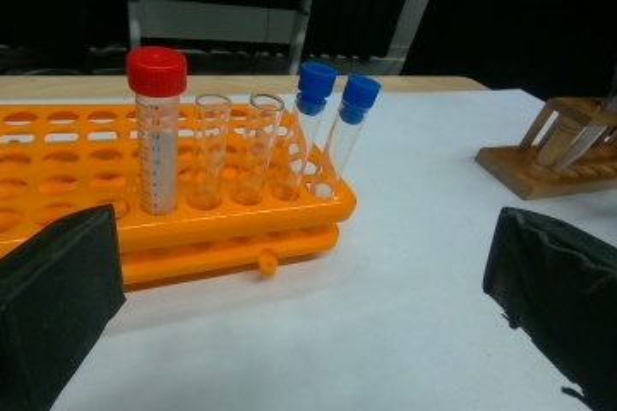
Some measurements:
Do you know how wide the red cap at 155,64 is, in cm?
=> 2.0 centimetres
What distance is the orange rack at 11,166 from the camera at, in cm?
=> 19.2 centimetres
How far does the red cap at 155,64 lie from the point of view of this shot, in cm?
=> 12.9 centimetres
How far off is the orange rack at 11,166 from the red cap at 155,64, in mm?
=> 117 millimetres
